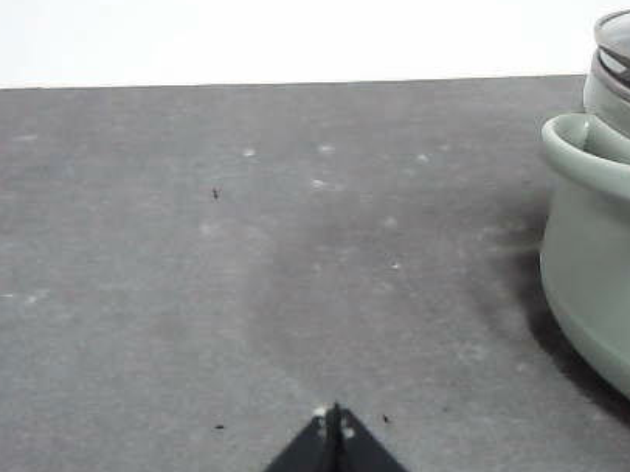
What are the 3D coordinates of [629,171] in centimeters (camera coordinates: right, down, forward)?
(10.6, -2.2, 23.8)

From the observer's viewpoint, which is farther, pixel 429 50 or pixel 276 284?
pixel 429 50

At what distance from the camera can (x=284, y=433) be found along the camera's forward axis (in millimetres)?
294

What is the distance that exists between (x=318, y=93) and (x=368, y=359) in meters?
0.433

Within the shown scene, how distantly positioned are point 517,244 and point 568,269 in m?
0.134

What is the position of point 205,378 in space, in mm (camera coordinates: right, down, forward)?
(-51, 66, 326)

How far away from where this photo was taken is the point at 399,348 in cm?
34.8

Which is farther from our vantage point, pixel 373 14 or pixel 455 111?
pixel 373 14

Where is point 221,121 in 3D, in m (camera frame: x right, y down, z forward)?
(-0.084, -0.101, 0.642)

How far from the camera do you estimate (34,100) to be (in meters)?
0.691

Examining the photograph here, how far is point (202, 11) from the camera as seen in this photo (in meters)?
0.717

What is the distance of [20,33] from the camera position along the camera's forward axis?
2.303 ft

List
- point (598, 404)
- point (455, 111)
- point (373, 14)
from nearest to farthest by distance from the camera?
point (598, 404) < point (455, 111) < point (373, 14)

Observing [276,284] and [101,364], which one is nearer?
[101,364]

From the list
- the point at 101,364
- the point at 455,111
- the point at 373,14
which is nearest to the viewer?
the point at 101,364

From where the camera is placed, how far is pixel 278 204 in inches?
19.45

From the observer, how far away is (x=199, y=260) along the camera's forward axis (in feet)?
1.391

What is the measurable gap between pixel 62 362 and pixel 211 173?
0.770ft

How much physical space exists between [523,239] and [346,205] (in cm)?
12.2

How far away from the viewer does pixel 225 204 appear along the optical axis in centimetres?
49.3

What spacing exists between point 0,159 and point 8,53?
197mm

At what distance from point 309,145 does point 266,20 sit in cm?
20.1

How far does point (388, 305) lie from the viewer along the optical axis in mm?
382
